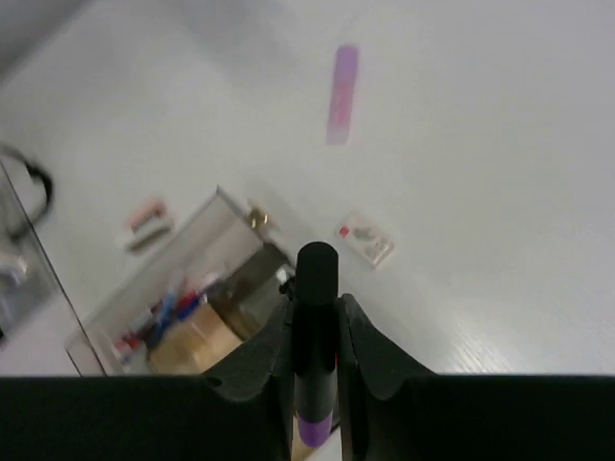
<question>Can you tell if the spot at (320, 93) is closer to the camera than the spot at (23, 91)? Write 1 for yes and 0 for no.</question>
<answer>1</answer>
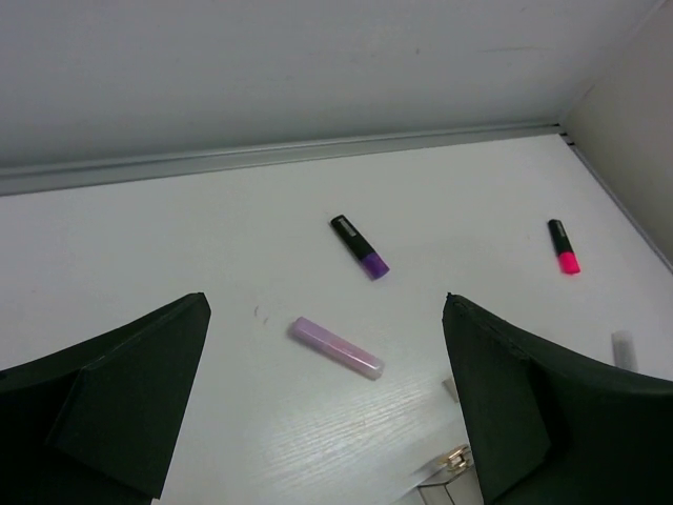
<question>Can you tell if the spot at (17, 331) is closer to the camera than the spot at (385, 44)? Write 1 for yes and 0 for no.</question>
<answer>1</answer>
